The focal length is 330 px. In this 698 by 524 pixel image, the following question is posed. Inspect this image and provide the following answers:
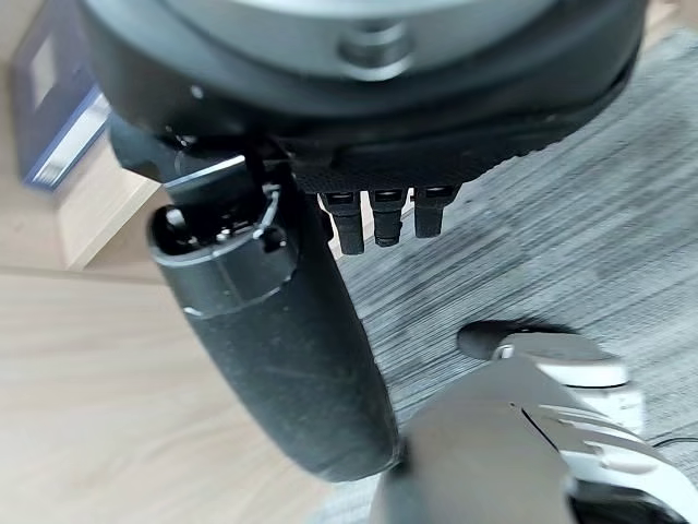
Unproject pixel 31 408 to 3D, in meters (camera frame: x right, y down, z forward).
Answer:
(-0.346, 0.147, 0.357)

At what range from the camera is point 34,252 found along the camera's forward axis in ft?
1.316

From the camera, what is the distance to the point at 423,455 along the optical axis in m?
0.133

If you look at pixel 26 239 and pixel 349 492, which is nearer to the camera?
pixel 26 239

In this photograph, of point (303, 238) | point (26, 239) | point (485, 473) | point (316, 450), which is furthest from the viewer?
point (26, 239)

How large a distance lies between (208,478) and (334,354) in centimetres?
56.8

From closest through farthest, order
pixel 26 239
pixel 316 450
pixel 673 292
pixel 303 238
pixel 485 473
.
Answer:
1. pixel 303 238
2. pixel 316 450
3. pixel 485 473
4. pixel 26 239
5. pixel 673 292

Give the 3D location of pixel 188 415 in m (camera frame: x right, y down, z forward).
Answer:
(-0.244, 0.216, 0.505)

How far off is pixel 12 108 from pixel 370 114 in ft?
2.200

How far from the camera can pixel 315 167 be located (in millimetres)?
62

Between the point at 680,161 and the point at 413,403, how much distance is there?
59.6 cm

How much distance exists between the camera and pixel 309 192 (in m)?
0.070

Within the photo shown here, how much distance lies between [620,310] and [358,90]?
2.120 feet

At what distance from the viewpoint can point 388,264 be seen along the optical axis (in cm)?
70.1

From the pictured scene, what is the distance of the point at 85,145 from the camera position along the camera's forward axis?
0.404 meters

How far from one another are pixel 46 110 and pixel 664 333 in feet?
2.981

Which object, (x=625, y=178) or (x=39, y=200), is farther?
(x=625, y=178)

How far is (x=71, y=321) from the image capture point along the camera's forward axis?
409mm

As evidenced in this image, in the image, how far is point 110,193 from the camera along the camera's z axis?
393mm

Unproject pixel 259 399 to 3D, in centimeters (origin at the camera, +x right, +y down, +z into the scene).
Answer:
(-2.0, 2.8, 7.4)

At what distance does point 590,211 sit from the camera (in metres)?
0.548

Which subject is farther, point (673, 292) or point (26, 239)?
point (673, 292)

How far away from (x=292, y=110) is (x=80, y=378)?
50.1 centimetres
